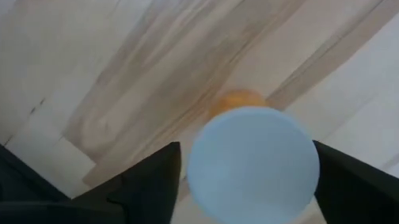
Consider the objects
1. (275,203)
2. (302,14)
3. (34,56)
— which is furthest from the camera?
(34,56)

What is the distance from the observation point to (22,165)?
0.527ft

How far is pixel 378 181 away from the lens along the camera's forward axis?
0.214 ft

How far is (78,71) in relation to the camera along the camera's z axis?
0.507 ft

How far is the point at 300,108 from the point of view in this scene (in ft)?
0.482

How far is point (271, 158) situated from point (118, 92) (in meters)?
0.104

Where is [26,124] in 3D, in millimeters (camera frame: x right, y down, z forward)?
(-107, 8, 167)

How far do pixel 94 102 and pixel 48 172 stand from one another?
5.9 cm

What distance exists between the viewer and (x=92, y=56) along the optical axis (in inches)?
5.96

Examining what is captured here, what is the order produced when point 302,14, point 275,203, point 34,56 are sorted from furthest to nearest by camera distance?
point 34,56, point 302,14, point 275,203

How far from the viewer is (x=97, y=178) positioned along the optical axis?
0.565ft

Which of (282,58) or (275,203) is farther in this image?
(282,58)

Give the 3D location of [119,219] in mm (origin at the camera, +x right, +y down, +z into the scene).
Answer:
(-17, 24, 58)

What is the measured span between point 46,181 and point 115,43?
0.316 ft

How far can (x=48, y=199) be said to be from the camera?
0.159m

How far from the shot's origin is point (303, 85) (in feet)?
0.471

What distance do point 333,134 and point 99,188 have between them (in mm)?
134

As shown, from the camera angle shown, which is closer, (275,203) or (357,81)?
(275,203)

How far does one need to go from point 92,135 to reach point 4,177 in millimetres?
48

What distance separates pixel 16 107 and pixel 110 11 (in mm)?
84

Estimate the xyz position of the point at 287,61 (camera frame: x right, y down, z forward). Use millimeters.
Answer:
(50, -29, 141)

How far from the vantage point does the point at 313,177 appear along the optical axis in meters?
0.086

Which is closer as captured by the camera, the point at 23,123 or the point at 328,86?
the point at 328,86
